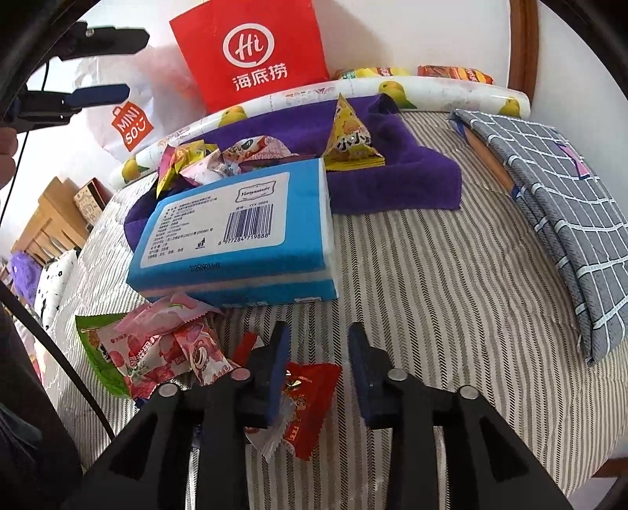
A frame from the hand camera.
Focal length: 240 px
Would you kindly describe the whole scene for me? A black two-fingered gripper reaches over a striped surface scattered with colourful snack packets and a blue and white plastic-wrapped pack. A purple cloth lies behind the pack, with a red bag and a whitish plastic bag further back. A folded grey checked item rests on the right.
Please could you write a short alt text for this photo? Black gripper jaws near snack packets and a blue pack on a striped surface, with a purple cloth and a red bag behind.
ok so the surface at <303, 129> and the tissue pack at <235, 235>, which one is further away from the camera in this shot The surface at <303, 129>
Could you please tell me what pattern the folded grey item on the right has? It has a grid of white lines on a grey background.
